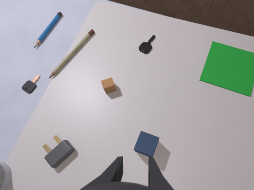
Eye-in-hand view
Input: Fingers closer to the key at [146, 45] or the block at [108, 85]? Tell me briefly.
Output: Go with the block.
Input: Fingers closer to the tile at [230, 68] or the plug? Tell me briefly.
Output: Go with the plug.
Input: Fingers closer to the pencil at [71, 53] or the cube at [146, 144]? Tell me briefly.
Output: Go with the cube.
